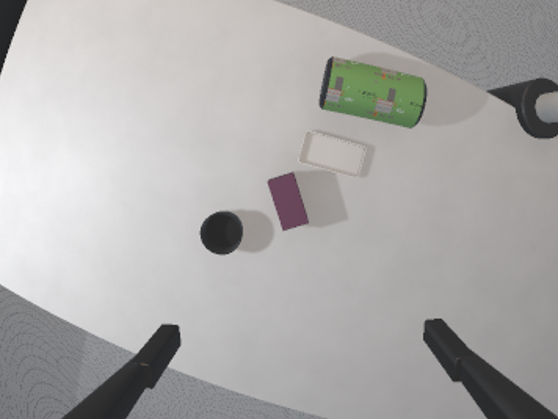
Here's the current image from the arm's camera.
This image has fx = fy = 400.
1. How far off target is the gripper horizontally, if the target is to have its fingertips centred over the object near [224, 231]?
3.9 inches
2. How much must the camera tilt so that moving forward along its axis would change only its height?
9 deg
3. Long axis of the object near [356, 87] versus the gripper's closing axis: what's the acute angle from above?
12 deg
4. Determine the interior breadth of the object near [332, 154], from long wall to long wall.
1.6 inches
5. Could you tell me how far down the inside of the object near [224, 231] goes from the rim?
1.0 inches
